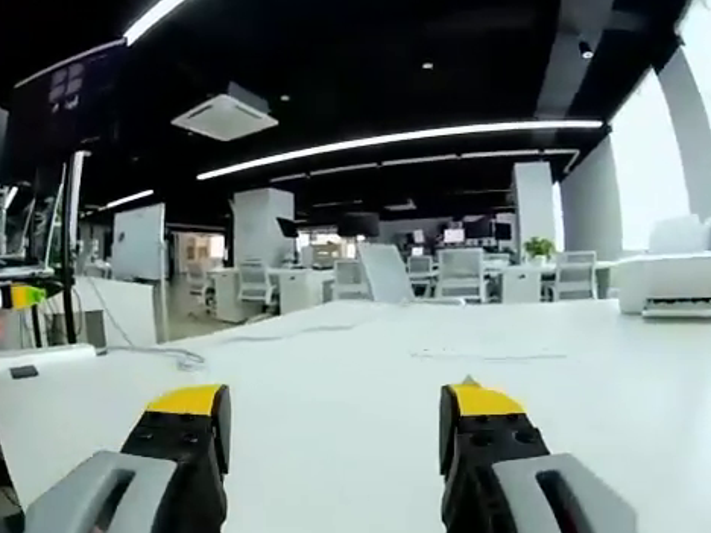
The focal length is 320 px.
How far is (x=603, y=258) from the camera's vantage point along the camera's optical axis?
147.86 inches

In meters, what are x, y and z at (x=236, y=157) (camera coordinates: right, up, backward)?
(-1.809, 1.657, -4.441)

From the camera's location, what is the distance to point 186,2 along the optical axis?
1.298 m

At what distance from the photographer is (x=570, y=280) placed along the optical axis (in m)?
2.539

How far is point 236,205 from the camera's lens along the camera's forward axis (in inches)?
200.88

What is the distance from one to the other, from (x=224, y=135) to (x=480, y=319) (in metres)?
3.643

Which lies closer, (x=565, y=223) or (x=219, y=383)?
(x=219, y=383)

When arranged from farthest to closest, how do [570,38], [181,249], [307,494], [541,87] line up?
1. [181,249]
2. [541,87]
3. [570,38]
4. [307,494]

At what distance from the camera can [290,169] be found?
4.936 metres

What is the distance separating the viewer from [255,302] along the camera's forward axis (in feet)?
12.900

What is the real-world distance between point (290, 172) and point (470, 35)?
3566mm

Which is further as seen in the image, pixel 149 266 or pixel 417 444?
pixel 149 266

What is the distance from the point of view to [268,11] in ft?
5.784

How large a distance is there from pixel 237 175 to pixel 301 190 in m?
1.160

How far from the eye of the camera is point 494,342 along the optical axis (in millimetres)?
591

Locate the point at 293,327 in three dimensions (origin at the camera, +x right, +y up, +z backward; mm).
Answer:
(-152, -153, -783)

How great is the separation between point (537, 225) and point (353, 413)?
550.1cm

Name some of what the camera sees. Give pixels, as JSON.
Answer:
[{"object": "white power strip", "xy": [40, 359]}, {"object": "printer", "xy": [678, 281]}]
